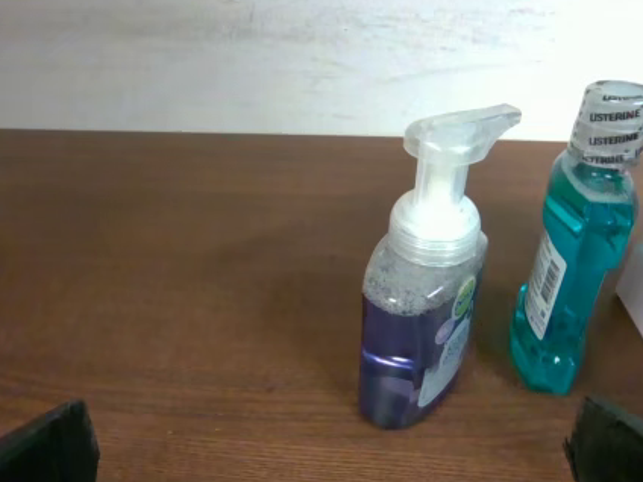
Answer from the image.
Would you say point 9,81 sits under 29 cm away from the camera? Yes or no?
no
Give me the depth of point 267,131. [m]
Approximately 0.635 m.
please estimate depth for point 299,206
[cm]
Maybe 47.7 cm.
